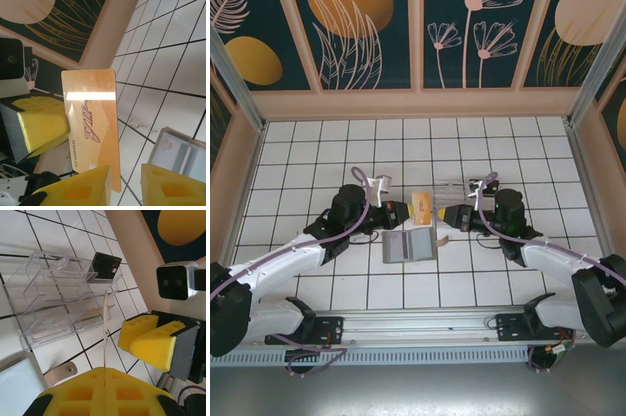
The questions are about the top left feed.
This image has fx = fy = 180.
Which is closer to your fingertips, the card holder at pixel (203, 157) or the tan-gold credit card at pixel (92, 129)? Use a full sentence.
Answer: Out of the card holder at pixel (203, 157) and the tan-gold credit card at pixel (92, 129), the TCP is closer to the tan-gold credit card.
